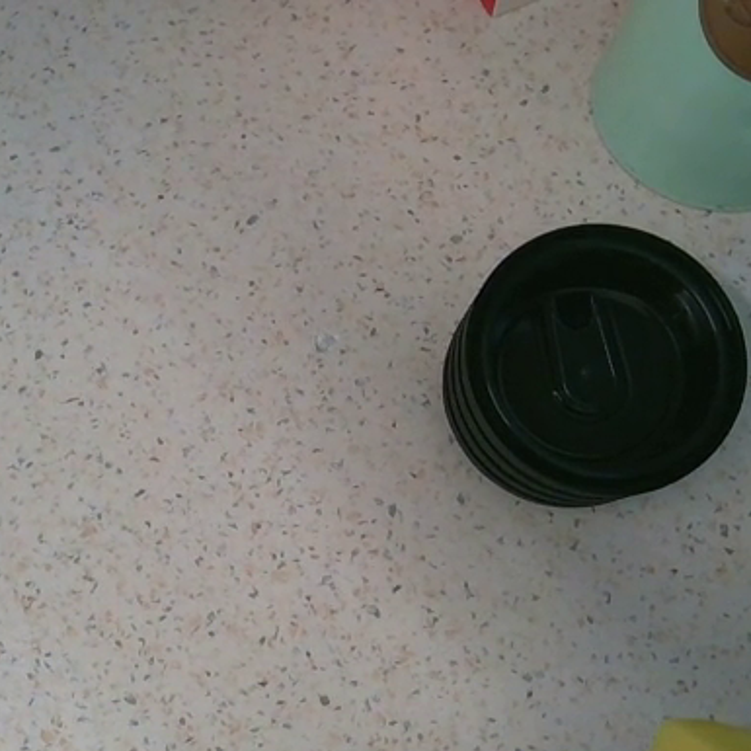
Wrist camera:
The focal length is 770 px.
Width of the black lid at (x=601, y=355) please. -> approximately 9 cm
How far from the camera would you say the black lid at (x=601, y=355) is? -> approximately 26 cm
